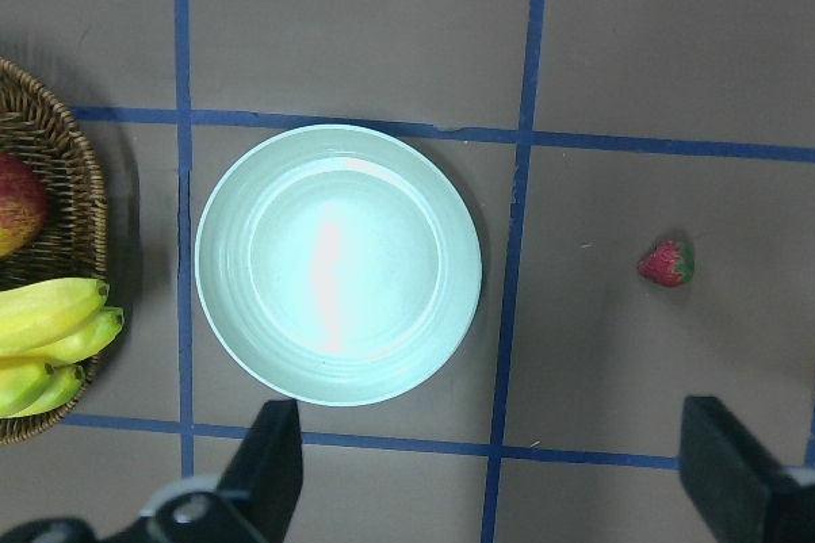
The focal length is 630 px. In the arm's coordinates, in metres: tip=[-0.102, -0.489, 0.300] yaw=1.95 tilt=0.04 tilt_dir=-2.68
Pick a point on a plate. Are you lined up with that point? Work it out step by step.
Plate: pixel (339, 256)
Where the gripper would land: (471, 245)
Gap right in the picture ≈ -0.095 m
Gap up in the picture ≈ -0.008 m
Picture right, in the arm's axes = (cos(yaw), sin(yaw)) = (cos(1.95), sin(1.95)) = (-0.370, 0.929)
Picture up, in the arm's axes = (-sin(yaw), cos(yaw)) = (-0.929, -0.370)
Move = gap right × picture right + gap up × picture up = -0.095 × (-0.370, 0.929) + (-0.008) × (-0.929, -0.370) = (0.043, -0.085) m
Target = tip + move = (-0.102, -0.489) + (0.043, -0.085) = (-0.059, -0.574) m
Length of the move = √(0.043² + (-0.085)²) = 0.095 m
Lined up (within 0.02 m)? 0.095 ≥ 0.02, so no
